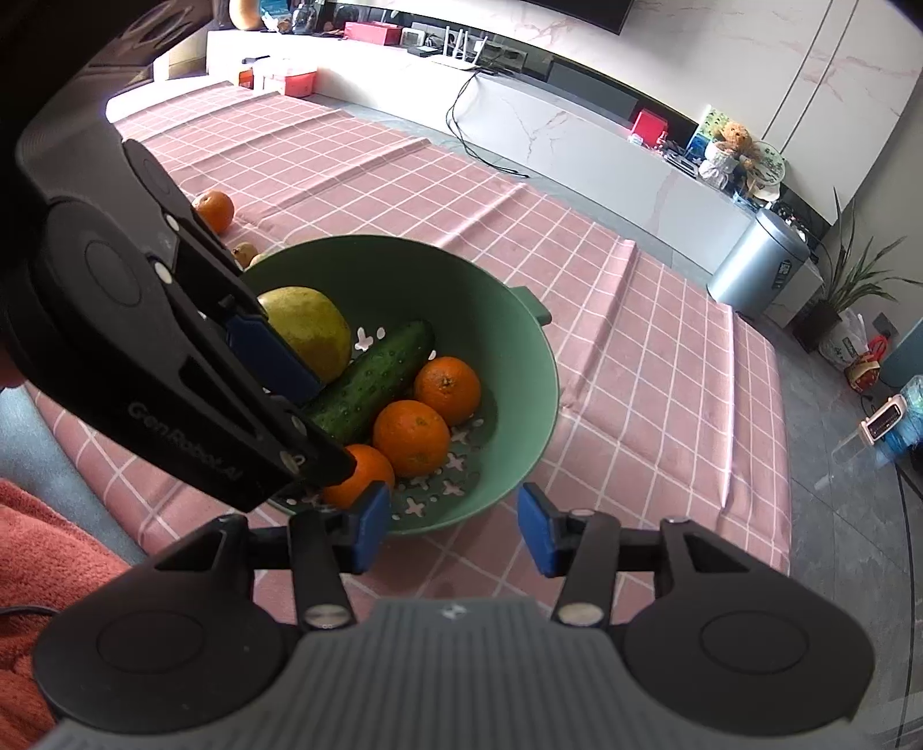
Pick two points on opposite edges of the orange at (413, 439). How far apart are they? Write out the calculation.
True size: about 4.5 cm
Edge pixels: (387, 406), (436, 468)
Apparent size = sqrt((436 - 387)^2 + (468 - 406)^2) = 79 px
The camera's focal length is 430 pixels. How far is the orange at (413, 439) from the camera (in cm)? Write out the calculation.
Distance = focal length * true size / apparent size = 430 * 4.5 / 79 = 24.5 cm
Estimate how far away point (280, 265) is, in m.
0.240
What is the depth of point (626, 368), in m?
0.374
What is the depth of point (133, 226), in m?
0.094
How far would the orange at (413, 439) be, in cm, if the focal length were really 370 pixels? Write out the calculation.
Distance = focal length * true size / apparent size = 370 * 4.5 / 79 = 21.1 cm
